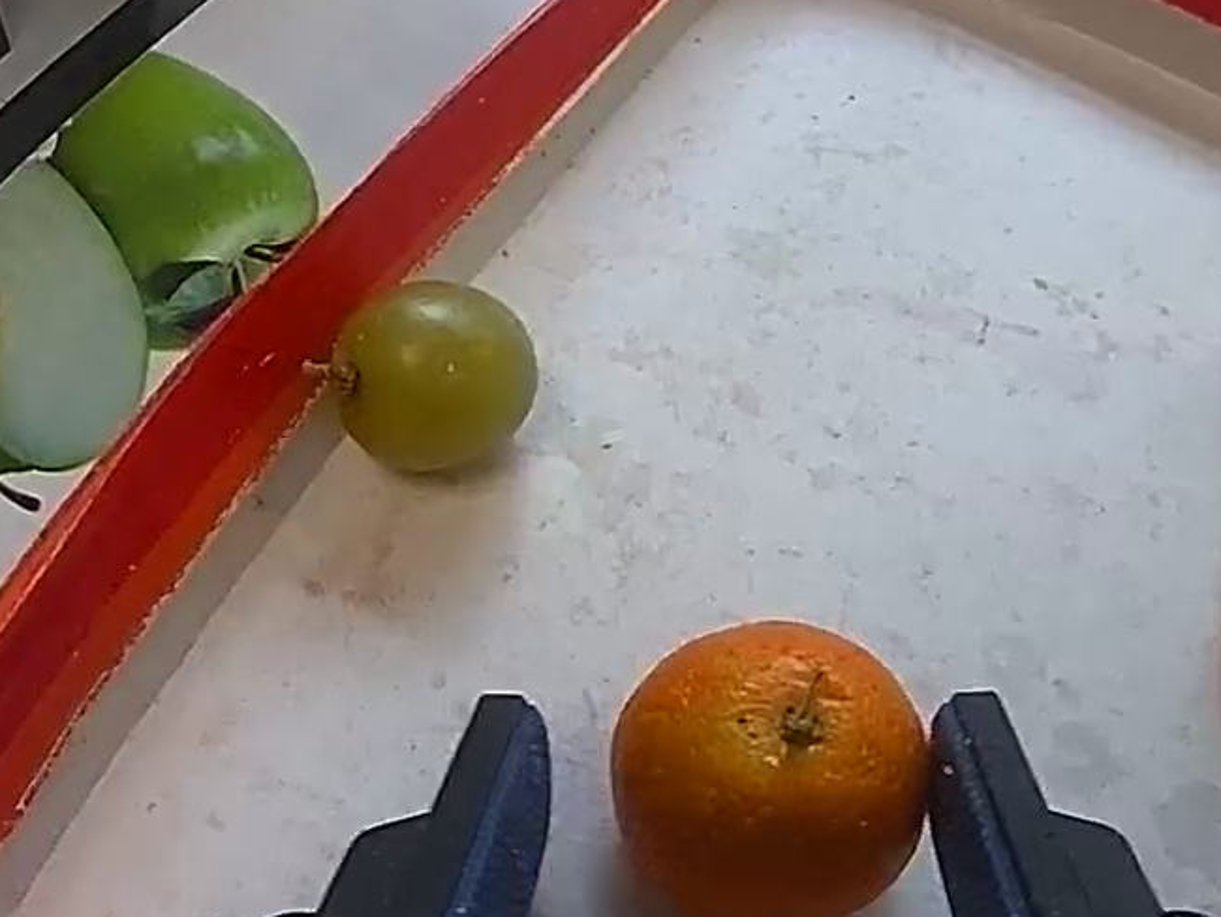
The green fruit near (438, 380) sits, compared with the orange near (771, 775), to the left in the photo.
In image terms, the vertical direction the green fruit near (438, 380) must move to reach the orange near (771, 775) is down.
